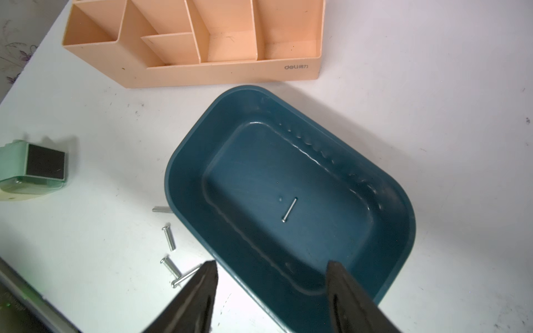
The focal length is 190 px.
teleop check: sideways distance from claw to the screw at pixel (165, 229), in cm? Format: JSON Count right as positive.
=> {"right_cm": -15}
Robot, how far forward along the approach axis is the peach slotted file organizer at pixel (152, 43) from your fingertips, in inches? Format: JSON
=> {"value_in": 9}
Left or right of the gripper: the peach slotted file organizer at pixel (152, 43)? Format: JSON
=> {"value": "left"}
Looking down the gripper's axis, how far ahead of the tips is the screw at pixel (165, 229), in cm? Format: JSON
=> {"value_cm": 14}
